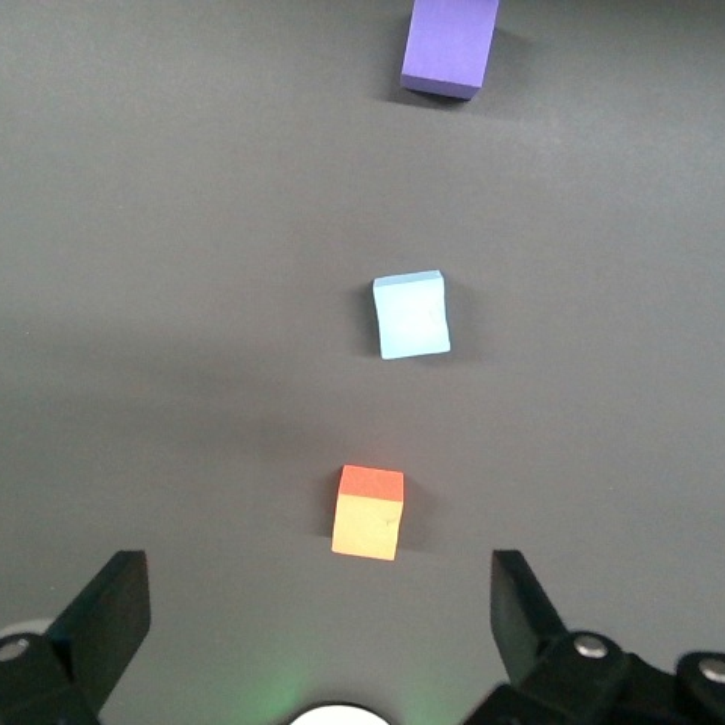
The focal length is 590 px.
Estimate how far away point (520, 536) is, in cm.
59.6
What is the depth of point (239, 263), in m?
0.544
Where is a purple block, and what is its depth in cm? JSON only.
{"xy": [452, 30], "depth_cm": 43.0}
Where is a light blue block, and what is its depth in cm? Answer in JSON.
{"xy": [411, 310], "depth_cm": 48.4}
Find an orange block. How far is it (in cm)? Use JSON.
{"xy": [370, 491], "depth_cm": 54.3}
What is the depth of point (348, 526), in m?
0.539
